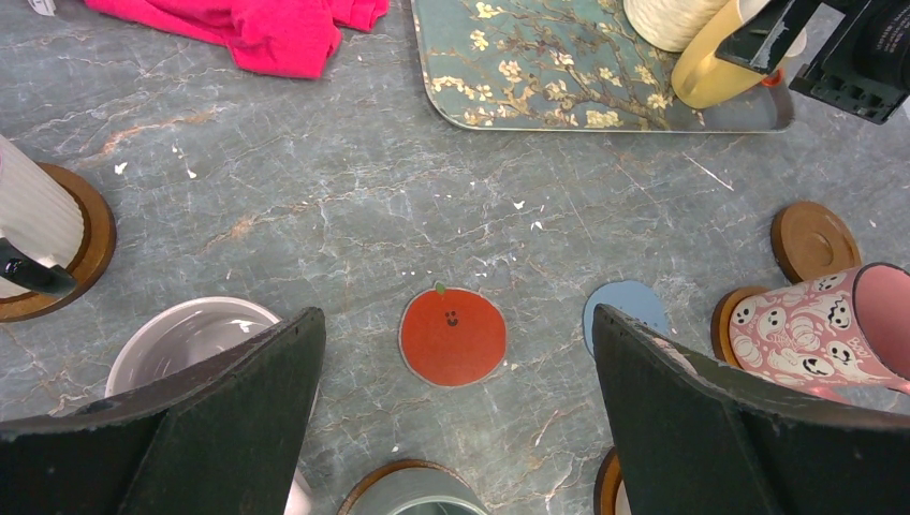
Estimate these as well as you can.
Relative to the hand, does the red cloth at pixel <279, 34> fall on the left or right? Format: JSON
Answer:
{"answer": "left"}
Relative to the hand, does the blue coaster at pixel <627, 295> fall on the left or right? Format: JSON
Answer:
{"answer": "right"}
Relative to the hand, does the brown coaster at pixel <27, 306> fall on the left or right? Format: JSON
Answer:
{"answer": "left"}
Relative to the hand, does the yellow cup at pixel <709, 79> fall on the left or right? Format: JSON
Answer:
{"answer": "right"}
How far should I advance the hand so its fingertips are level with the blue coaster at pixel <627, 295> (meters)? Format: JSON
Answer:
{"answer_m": 0.160}
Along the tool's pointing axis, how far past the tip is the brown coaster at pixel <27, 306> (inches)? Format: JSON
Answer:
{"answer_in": 3.2}
